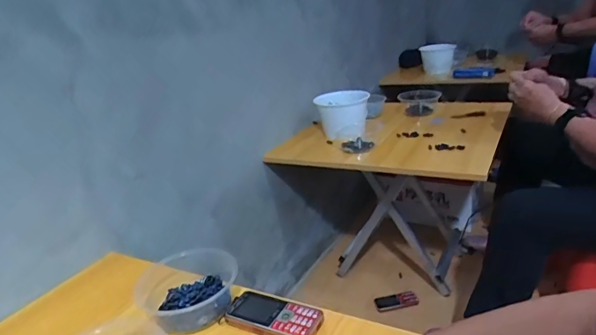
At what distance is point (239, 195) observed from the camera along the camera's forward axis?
4.003 feet

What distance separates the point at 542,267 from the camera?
0.928 meters

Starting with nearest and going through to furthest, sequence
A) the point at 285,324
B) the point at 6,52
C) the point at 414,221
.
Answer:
1. the point at 285,324
2. the point at 6,52
3. the point at 414,221

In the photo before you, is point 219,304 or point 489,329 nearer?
point 489,329

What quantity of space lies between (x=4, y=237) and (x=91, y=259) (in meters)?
0.152

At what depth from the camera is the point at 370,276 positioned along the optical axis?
1.468 metres

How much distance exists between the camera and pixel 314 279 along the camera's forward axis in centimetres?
144.1

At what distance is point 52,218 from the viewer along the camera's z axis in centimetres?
70.6

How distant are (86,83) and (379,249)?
1189 mm

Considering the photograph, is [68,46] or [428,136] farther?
[428,136]

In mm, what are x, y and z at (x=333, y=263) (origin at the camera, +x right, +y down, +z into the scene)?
(131, 352, 1528)

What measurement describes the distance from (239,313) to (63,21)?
0.549 m

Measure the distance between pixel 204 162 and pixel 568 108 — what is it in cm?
87.6

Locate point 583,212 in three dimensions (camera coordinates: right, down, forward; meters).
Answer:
(0.602, 0.096, 0.878)

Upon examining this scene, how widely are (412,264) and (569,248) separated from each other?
693mm

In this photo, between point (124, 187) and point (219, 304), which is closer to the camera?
point (219, 304)

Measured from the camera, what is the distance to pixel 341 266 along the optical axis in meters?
1.513

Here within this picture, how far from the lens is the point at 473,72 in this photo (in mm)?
1802

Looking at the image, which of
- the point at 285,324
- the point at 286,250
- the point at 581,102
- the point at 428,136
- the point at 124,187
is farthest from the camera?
the point at 286,250

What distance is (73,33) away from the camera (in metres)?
0.703

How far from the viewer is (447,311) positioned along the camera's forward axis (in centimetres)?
126.0

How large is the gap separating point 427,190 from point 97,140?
1191 millimetres

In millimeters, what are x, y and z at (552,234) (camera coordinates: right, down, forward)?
(551, 145, 902)
